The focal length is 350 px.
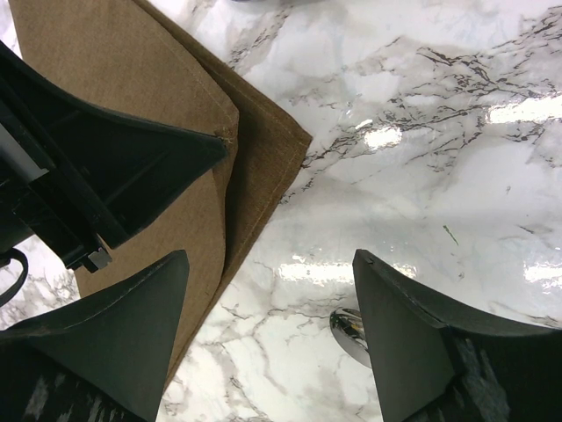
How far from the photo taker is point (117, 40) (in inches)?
12.36

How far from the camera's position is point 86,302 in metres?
0.088

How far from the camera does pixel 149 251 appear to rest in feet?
1.120

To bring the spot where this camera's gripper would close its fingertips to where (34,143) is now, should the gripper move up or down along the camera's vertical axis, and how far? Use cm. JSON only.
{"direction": "up", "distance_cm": 4.6}

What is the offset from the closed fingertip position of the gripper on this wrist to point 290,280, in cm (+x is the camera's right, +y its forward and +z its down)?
(1.1, 11.5, 3.2)

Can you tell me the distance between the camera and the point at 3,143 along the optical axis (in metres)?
0.123

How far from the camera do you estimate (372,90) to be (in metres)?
0.209

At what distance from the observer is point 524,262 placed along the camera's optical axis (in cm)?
18.4

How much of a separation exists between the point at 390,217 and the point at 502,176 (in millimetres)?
65

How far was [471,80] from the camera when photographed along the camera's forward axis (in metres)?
0.183

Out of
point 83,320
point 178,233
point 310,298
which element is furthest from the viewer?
point 178,233

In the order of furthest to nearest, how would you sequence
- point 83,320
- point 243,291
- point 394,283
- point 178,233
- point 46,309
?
point 46,309, point 178,233, point 243,291, point 394,283, point 83,320

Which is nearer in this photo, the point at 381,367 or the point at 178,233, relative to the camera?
the point at 381,367

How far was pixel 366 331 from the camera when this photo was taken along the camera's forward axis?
12.7 centimetres

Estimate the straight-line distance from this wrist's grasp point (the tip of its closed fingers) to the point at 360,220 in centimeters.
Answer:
9.8

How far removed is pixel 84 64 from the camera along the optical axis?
34.4 centimetres

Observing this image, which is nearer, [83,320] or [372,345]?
[83,320]

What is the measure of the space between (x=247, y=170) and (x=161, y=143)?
9.1 cm

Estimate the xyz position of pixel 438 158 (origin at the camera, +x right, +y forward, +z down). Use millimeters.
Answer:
(89, 197, -31)

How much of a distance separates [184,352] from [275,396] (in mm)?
106

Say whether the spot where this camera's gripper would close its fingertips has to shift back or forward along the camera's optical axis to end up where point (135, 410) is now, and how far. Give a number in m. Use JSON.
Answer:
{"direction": "back", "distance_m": 0.053}

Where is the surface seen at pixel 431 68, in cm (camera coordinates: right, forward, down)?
(8.3, 19.1, -8.1)

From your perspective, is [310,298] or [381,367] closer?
[381,367]

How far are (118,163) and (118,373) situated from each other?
4.46 inches

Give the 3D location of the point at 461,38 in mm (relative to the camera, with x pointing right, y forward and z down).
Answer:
(95, 182, -93)

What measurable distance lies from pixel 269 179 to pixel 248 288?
0.311 ft

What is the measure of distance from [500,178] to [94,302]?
0.195m
